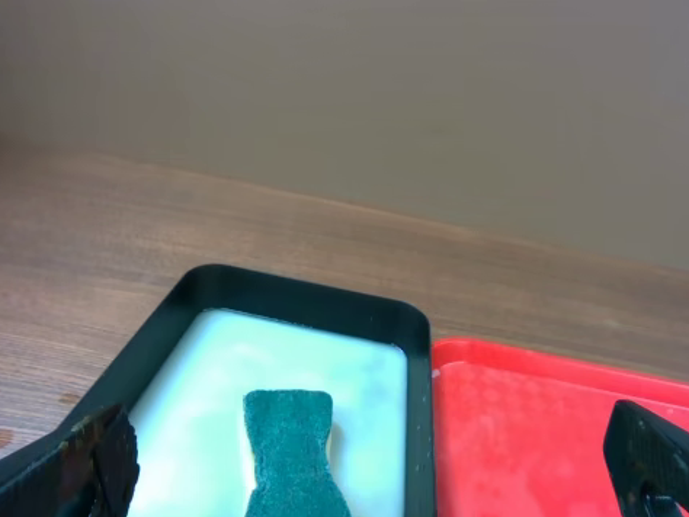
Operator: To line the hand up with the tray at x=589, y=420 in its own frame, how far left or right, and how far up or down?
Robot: right by 164 millimetres, then down by 190 millimetres
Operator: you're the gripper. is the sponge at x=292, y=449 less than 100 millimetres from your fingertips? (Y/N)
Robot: N
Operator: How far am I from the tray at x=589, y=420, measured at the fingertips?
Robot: ~317 millimetres
